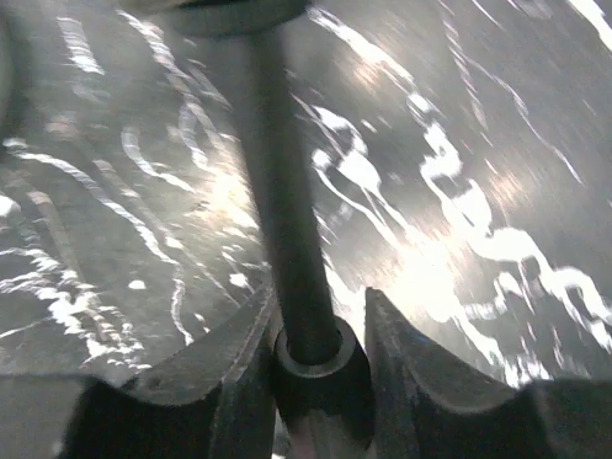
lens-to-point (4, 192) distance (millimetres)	238
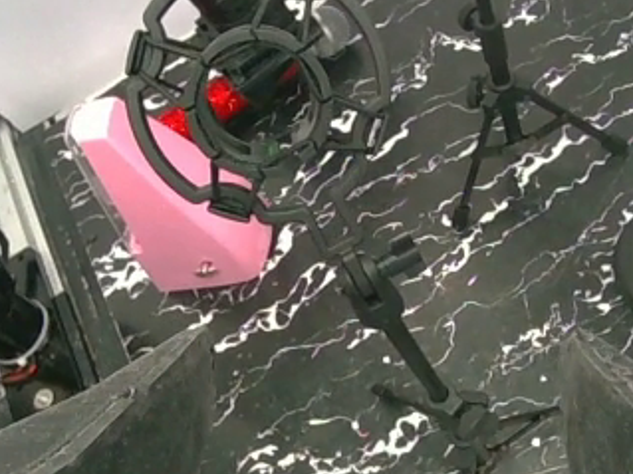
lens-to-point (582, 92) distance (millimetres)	689
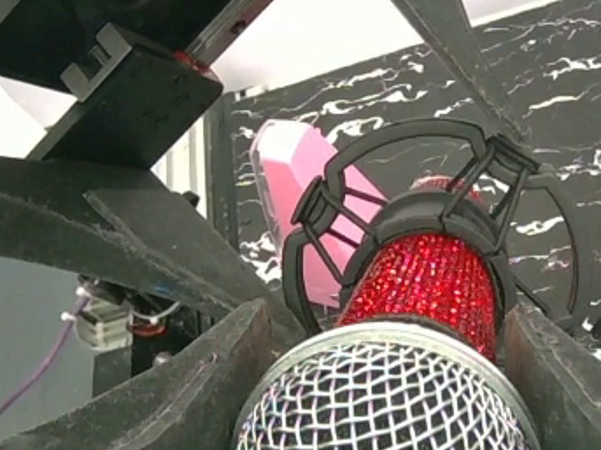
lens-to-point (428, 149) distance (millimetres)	718
